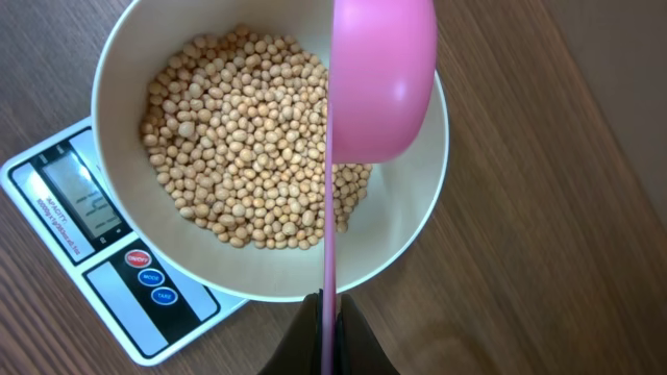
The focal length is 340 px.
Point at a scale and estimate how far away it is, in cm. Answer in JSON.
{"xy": [156, 307], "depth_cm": 21.0}
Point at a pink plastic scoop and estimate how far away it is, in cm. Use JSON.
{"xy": [386, 30], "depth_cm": 10.4}
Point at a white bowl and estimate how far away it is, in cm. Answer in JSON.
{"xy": [265, 275], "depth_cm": 17.2}
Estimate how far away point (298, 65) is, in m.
0.211
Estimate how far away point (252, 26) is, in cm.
20.1
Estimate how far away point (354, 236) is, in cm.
20.3
